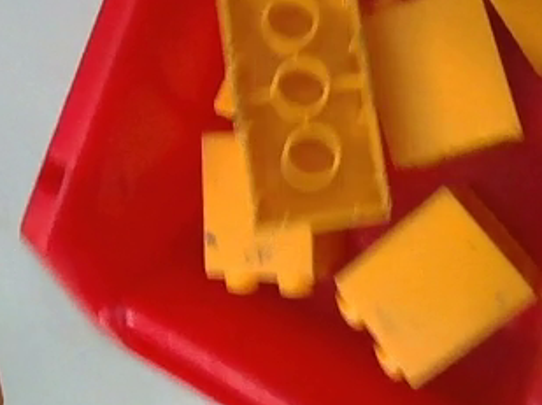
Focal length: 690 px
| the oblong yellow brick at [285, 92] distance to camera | 15.7 centimeters |
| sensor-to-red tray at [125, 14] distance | 14.5 centimeters |
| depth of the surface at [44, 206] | 15.7 centimeters |
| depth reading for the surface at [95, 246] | 17.3 centimeters |
